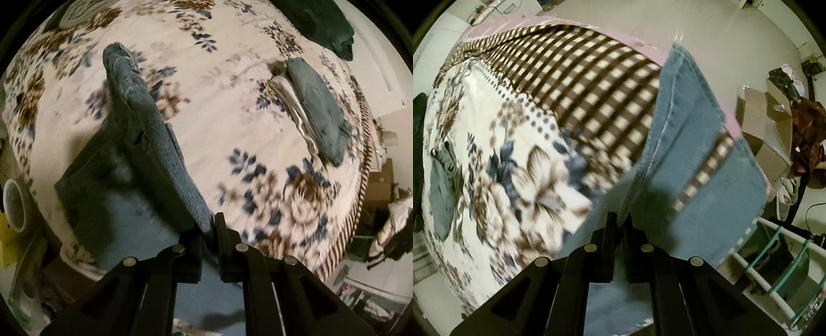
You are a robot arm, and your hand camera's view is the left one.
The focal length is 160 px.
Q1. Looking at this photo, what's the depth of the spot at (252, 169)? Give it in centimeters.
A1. 32.1cm

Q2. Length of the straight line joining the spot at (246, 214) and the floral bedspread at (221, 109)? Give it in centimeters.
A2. 22.3cm

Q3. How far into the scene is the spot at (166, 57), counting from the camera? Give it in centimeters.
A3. 27.0cm

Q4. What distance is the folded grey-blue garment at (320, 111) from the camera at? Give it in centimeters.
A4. 33.2cm

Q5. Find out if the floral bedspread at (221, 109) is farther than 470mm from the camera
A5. no

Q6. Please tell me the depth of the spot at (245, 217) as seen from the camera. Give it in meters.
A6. 0.314m

